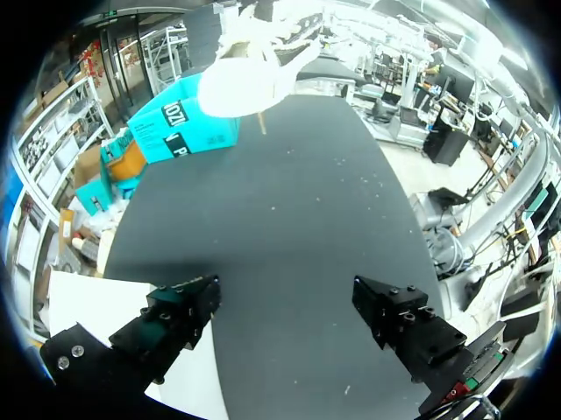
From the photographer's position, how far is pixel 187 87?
0.53m

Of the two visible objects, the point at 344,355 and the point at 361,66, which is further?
the point at 361,66

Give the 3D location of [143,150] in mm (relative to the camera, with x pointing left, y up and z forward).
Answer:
(397, 183, 381)

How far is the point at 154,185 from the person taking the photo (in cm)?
37.6

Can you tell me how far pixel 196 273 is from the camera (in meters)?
0.27

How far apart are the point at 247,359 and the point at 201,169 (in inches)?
15.68

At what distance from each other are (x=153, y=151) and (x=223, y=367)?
52.4 centimetres

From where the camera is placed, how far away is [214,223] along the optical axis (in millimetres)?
318

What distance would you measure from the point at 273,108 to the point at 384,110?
2057 mm

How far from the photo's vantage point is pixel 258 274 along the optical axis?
0.27 metres

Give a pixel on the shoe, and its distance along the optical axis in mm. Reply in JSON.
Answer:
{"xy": [250, 73], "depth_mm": 133}

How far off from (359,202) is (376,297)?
0.30m

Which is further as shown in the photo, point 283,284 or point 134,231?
point 134,231

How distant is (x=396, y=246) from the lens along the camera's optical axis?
294 millimetres

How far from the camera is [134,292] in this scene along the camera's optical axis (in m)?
0.14

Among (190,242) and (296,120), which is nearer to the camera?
(190,242)

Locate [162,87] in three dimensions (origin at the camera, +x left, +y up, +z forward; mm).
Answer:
(1625, 1700, 1592)

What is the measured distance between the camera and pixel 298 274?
10.61 inches
